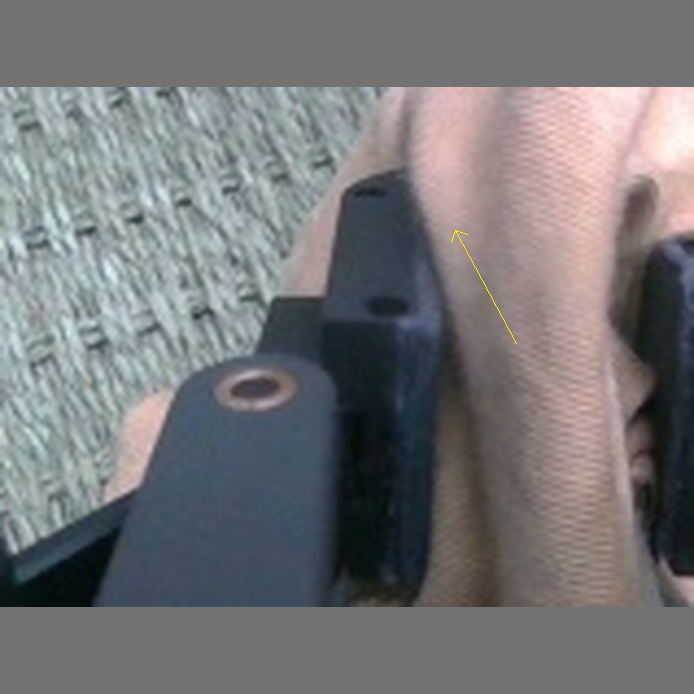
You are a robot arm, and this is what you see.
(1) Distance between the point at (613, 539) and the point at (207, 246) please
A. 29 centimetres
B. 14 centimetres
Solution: B
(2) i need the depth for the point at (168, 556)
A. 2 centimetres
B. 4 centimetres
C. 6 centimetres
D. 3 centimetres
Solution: C
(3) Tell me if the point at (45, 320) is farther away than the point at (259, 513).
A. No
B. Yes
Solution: B
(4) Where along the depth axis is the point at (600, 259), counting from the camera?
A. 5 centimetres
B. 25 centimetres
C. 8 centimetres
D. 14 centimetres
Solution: C
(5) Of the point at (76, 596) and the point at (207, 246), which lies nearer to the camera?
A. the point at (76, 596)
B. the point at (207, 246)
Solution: A
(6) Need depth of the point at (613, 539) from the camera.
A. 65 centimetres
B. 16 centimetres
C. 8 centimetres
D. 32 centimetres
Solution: C
